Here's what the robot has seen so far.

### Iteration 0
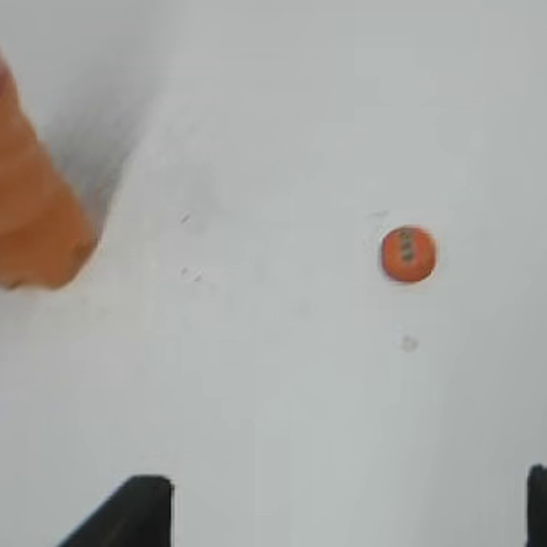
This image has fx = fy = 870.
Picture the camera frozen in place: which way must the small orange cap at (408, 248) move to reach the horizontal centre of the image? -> left

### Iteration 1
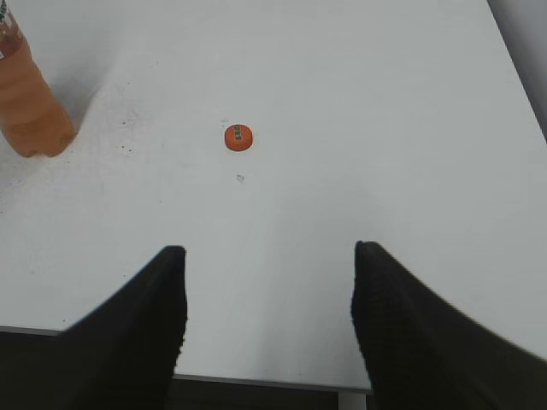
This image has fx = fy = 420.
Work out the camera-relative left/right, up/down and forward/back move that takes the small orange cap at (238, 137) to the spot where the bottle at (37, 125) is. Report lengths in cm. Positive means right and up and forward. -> -18.9, 0.6, -3.1
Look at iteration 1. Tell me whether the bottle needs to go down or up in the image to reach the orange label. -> up
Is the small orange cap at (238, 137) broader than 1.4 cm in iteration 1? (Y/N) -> Y
